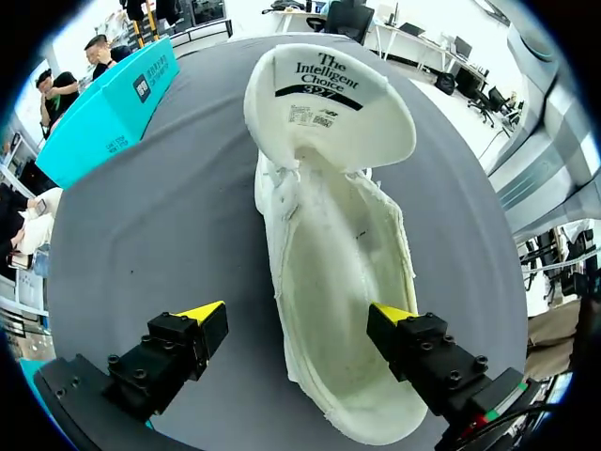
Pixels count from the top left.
- What depth would a depth sensor at the camera report for the point at (313, 142)?
- Roughly 112 millimeters.
- Determine whether the point at (181, 282) or the point at (180, 318) is closer to the camera.
- Looks like the point at (180, 318).
- Estimate the distance between the camera and the point at (263, 395).
- The depth is 136 millimeters.
- Checking: how far is the point at (263, 395) from the point at (181, 282)?
- My estimate is 137 millimeters.
- What's the range from the camera to the point at (222, 245)?
- 187 millimeters, roughly.
